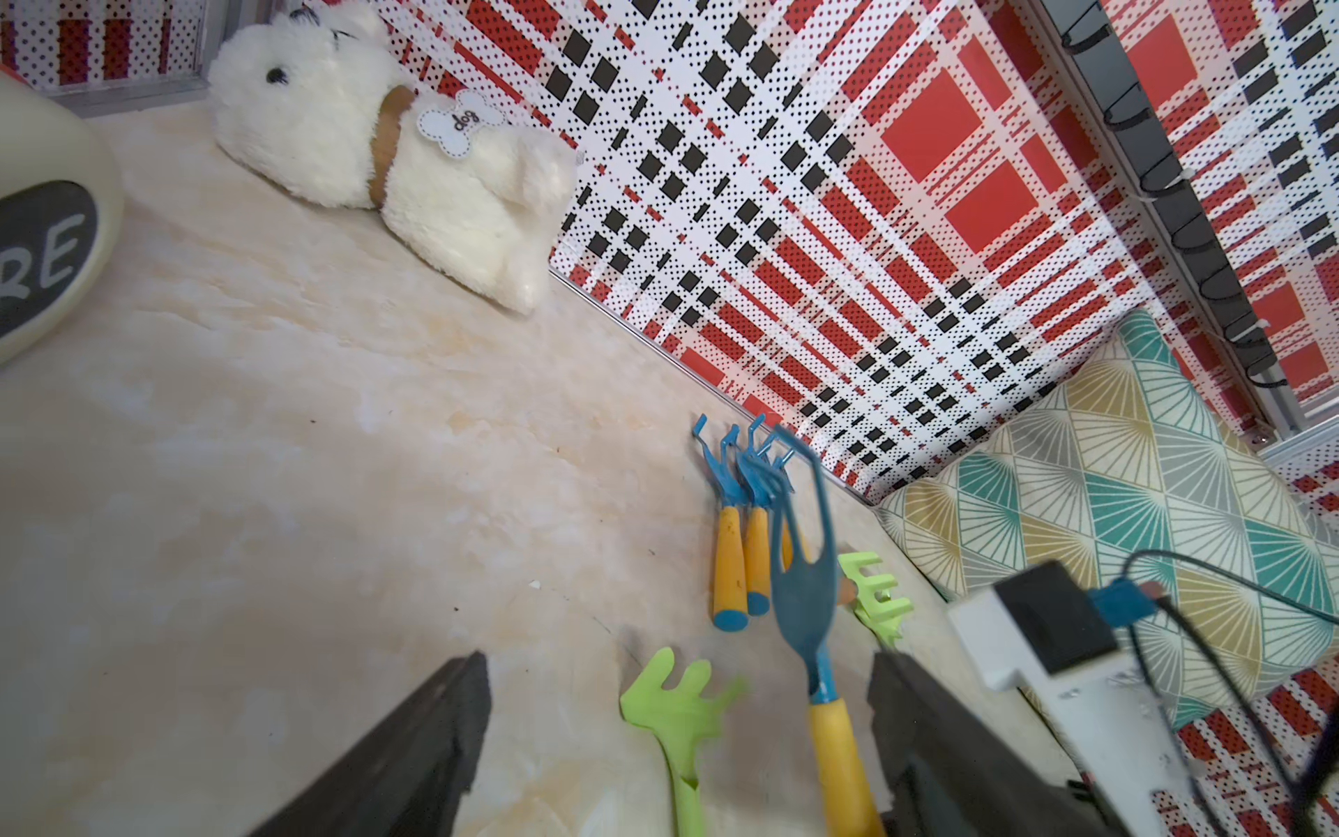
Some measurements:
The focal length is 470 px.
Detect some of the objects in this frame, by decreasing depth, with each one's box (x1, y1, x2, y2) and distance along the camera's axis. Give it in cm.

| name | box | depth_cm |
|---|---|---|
| patterned cushion | [879, 310, 1339, 725] | 54.2 |
| green hand-shaped scratcher | [838, 552, 914, 649] | 47.6 |
| white plush toy | [209, 0, 576, 313] | 28.6 |
| green hand-shaped scratcher | [620, 647, 744, 837] | 27.9 |

